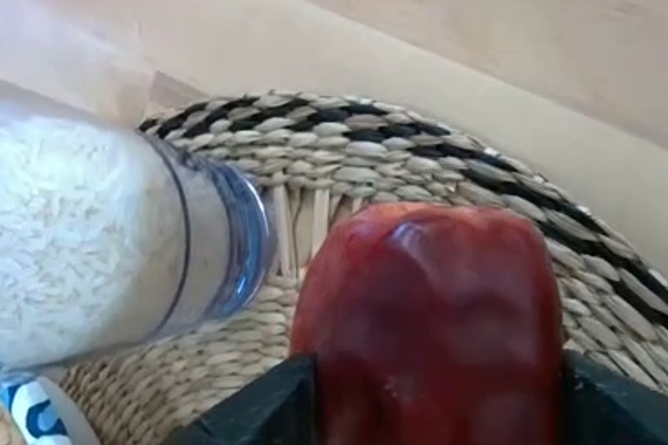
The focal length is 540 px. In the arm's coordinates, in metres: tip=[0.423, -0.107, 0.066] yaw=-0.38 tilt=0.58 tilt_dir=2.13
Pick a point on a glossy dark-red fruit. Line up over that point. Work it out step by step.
Glossy dark-red fruit: pixel (429, 366)
Going straight down, the gripper lands at: (446, 379)
Gap right in the image ≈ 0.004 m
Gap up in the image ≈ 0.006 m
Image right, in the arm's axes = (cos(yaw), sin(yaw)) = (cos(-0.38), sin(-0.38)) = (0.929, -0.371)
Image up, in the arm's axes = (-sin(yaw), cos(yaw)) = (0.371, 0.929)
Move = gap right × image right + gap up × image up = 0.004 × (0.929, -0.371) + 0.006 × (0.371, 0.929) = (0.006, 0.004) m
Target = tip + move = (0.423, -0.107) + (0.006, 0.004) = (0.429, -0.103) m
Distance to move = √(0.006² + 0.004²) = 0.007 m
Lined up before the move (within 0.02 m)? 0.007 < 0.02, so yes
